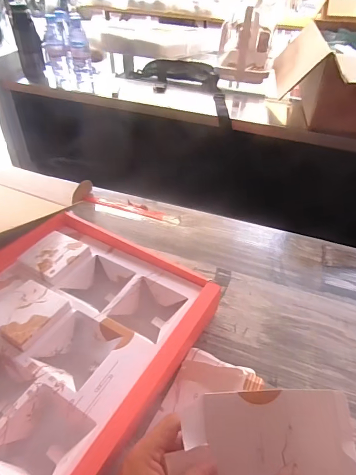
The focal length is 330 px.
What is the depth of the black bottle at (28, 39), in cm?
114.3
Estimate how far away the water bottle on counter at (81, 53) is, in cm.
107.9
